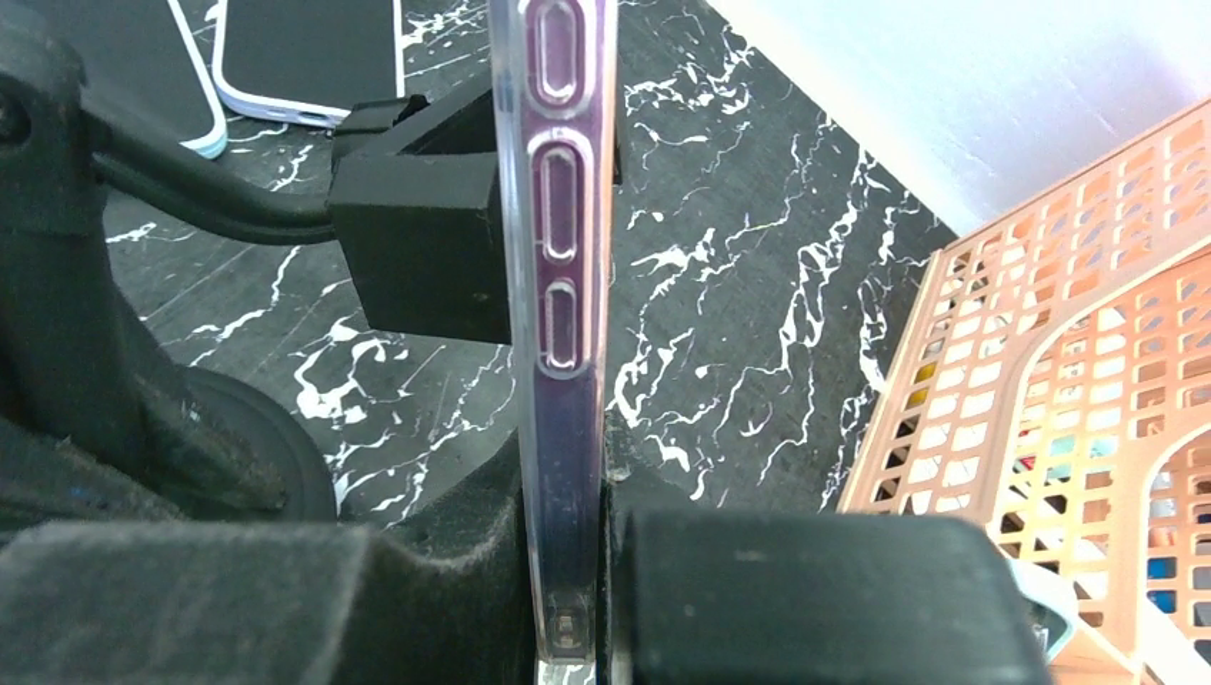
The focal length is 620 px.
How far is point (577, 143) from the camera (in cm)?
6.3
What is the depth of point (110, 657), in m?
0.029
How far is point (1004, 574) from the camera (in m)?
0.033
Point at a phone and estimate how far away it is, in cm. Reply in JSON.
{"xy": [309, 53], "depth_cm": 27.8}
